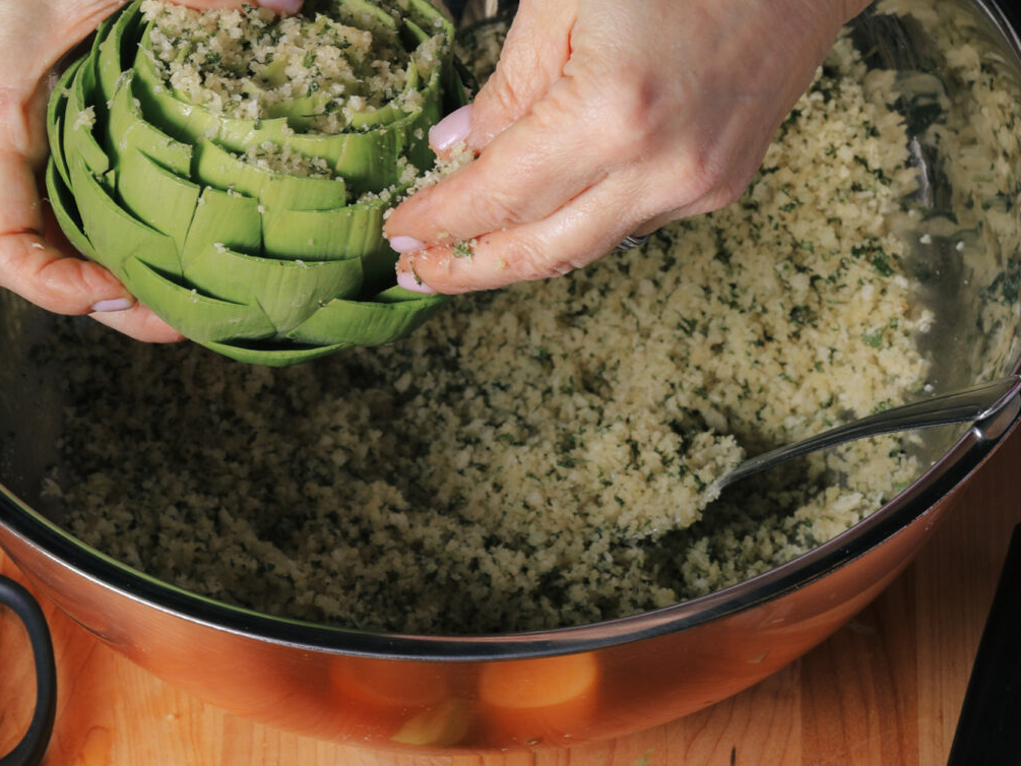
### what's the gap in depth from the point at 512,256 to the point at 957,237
Approximately 11.0cm

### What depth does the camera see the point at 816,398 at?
Approximately 64.1cm

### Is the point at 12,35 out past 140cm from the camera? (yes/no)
No

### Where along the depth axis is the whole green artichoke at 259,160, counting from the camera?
Approximately 54.7cm

